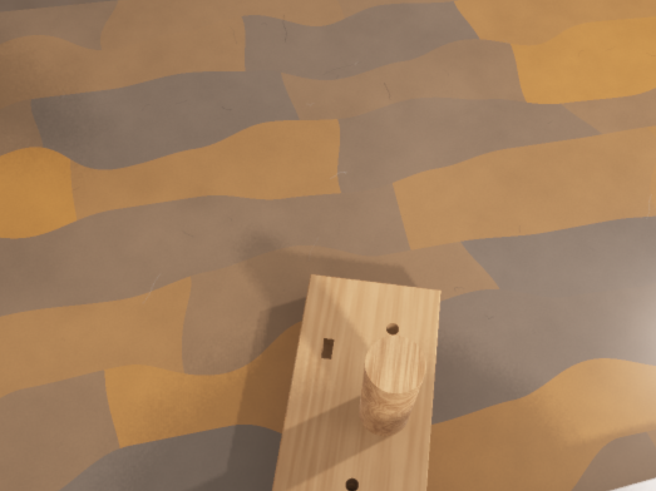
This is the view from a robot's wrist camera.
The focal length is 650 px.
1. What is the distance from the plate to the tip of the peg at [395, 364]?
roughly 5.3 centimetres
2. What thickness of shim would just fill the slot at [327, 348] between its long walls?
roughly 0.4 centimetres
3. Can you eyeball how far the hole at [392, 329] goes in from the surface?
roughly 0.6 centimetres
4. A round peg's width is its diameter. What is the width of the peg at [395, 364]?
roughly 2.0 centimetres
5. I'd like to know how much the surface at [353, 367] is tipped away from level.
roughly 0 degrees
